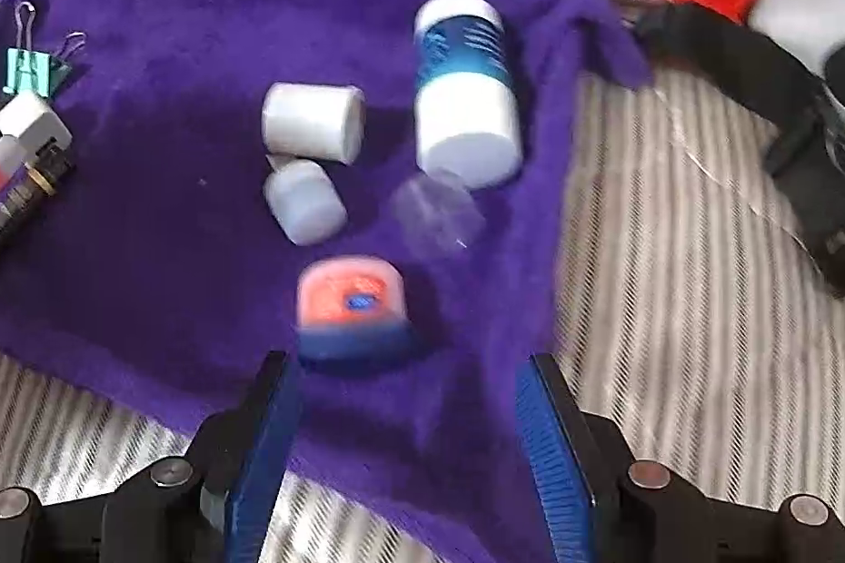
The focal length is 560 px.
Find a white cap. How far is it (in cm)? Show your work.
Position in the image: (305, 202)
Edge pixels: (284, 164), (324, 240)
Size in the image = sqrt((324 - 284)^2 + (240 - 164)^2) = 86 px
True size: about 3.0 cm
Depth = focal length * true size / size in the image = 560 * 3.0 / 86 = 19.5 cm
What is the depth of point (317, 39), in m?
0.253
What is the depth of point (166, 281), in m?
0.196
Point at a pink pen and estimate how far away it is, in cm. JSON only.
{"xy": [2, 162], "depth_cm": 17.0}
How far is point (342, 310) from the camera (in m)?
0.168
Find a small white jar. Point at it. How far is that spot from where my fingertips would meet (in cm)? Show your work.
Where the fingertips would meet: at (415, 377), depth: about 12.9 cm
Small white jar: at (467, 121), depth: about 18.3 cm
Forward = object depth - fingertip depth = 18.3 - 12.9 = 5.4 cm
Right of the fingertips: about 1.8 cm
Down from the fingertips: about -7.1 cm
Straight-line distance = sqrt(forward^2 + right^2 + down^2) = sqrt(5.4^2 + 1.8^2 + (-7.1)^2) = 9.1 cm
